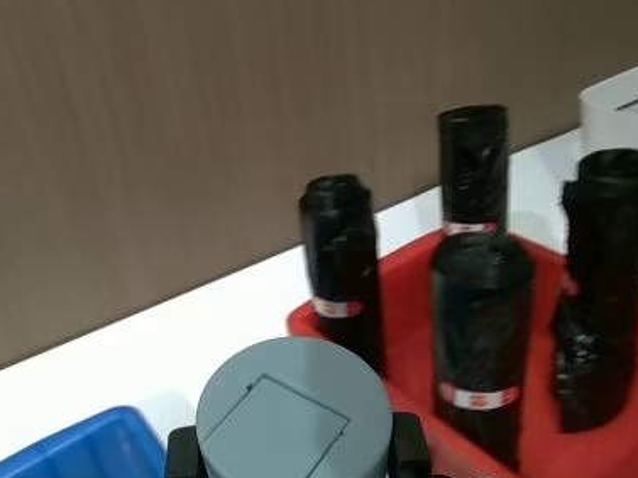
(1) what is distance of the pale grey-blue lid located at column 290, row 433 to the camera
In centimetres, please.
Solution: 17.2 centimetres
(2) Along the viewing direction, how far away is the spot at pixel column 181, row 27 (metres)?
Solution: 0.488 metres
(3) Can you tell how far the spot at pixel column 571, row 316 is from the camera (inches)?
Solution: 15.6 inches
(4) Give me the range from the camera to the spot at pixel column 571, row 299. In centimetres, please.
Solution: 39.3 centimetres
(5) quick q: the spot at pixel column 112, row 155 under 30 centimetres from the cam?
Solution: no
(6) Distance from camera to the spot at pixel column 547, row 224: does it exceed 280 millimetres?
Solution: yes
